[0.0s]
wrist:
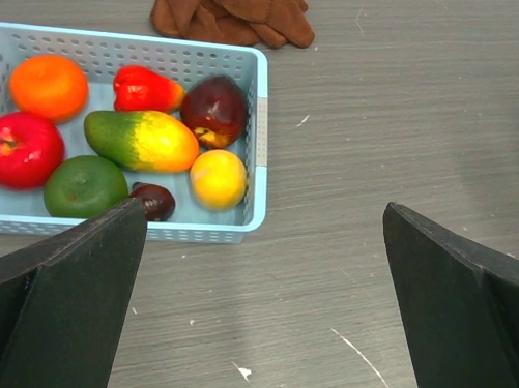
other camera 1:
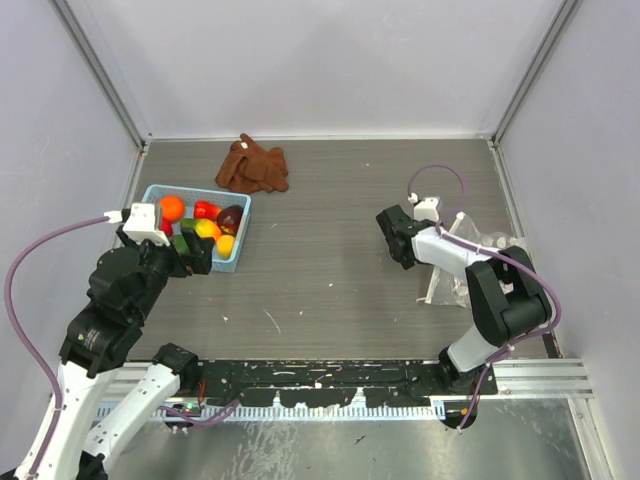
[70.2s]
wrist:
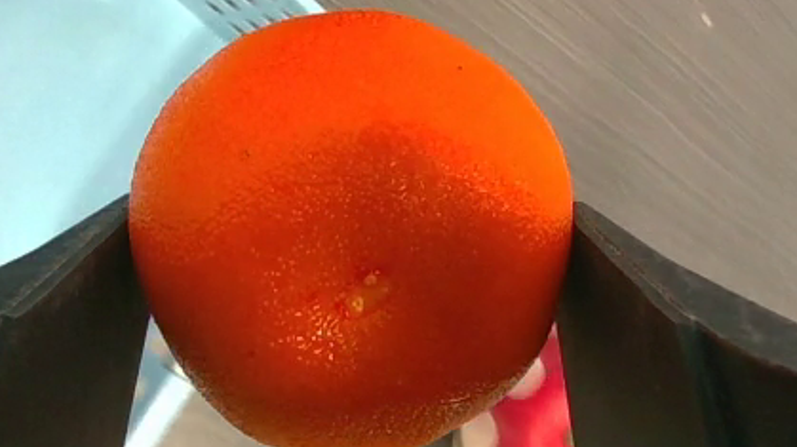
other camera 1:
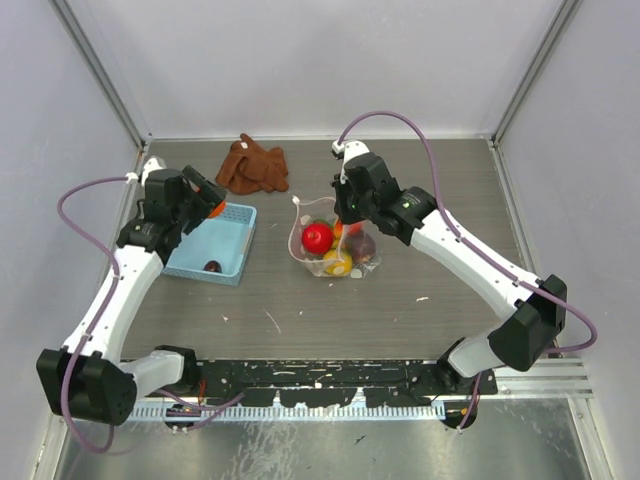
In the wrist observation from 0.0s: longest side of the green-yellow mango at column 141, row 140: 4.4 in.
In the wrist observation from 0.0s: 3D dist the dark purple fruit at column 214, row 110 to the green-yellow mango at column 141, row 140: 3.2 in.
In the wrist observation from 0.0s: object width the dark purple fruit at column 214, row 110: 2.7 in.
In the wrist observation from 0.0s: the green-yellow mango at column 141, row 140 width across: 2.4 in.
